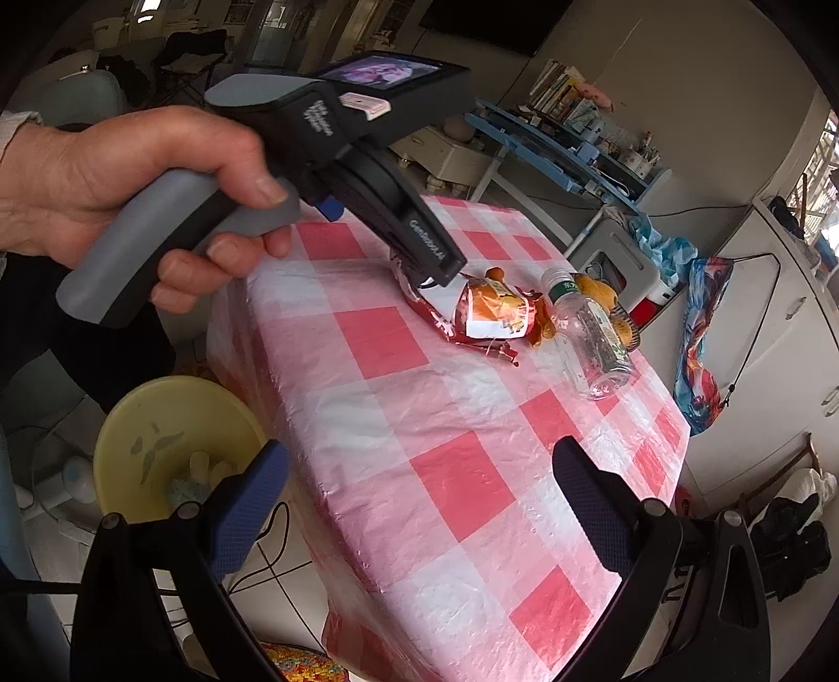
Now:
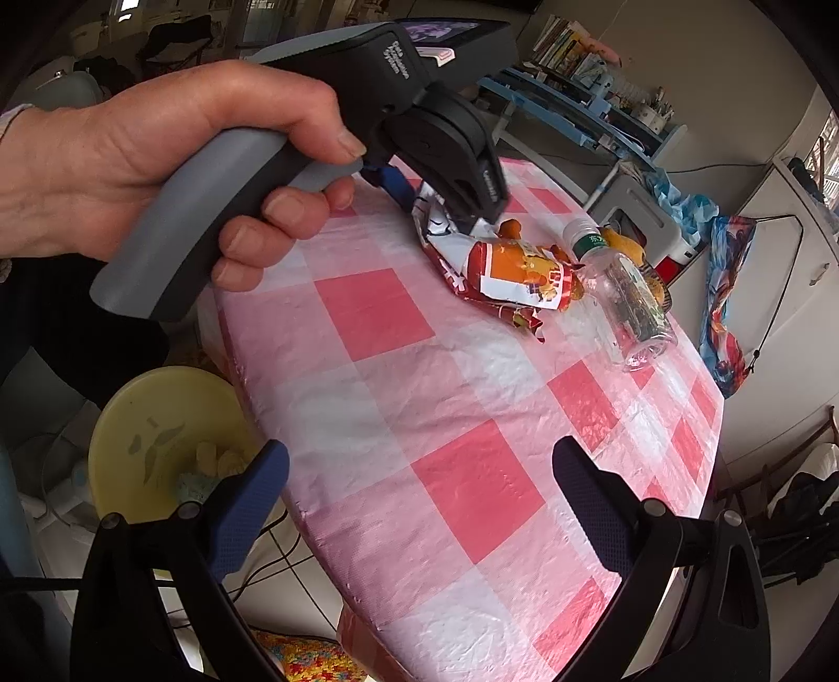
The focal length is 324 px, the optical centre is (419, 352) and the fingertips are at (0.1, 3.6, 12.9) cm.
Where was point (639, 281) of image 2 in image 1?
[604, 323]
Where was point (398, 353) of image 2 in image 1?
[400, 374]
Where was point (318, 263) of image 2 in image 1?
[335, 297]
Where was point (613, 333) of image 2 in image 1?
[581, 367]
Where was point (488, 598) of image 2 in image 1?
[470, 571]
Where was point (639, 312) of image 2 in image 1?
[602, 348]
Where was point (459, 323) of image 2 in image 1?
[448, 354]
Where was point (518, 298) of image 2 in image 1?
[495, 334]
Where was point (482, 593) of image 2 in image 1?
[465, 566]
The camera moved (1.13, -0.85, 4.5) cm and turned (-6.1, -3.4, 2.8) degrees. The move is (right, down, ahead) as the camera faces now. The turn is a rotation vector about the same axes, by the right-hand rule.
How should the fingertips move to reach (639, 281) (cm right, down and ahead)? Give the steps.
Match in image 1: (604, 323)
Lens distortion: too large to triangulate
Depth ≈ 23.1 cm
Right of the camera ≈ 19.2 cm
Down from the camera ≈ -6.2 cm
Offset = (right, down, depth) - fingertips = (19.2, -6.2, 23.1) - (0.1, 3.6, 12.9) = (19.1, -9.8, 10.2) cm
Between the fingers? no
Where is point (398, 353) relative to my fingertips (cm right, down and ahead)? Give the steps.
Match in image 1: (400, 374)
Lens distortion: small
Corrected for the turn = (400, 374) rotated by (6.1, 3.4, -2.8) degrees = (420, 340)
Shift in x = 420 - 398 = 22 px
Pixels from centre = 420 - 419 = 1 px
Depth = (focal length * move right - pixels from centre * move ahead) / shift = (324 * 1.13 - 1 * 4.5) / 22 = (366.12 - 4.5) / 22 = 361.62 / 22 = 16.4 cm
Right of the camera = (x - centre x) * depth / focal length = (398 - 419) * 16.4 / 324 = -1.1 cm
Down from the camera = (y - centre y) * depth / focal length = (353 - 352) * 16.4 / 324 = 0.1 cm
Offset = (right, down, depth) - fingertips = (-1.1, 0.1, 16.4) - (0.1, 3.6, 12.9) = (-1.2, -3.5, 3.5) cm
Between the fingers? no
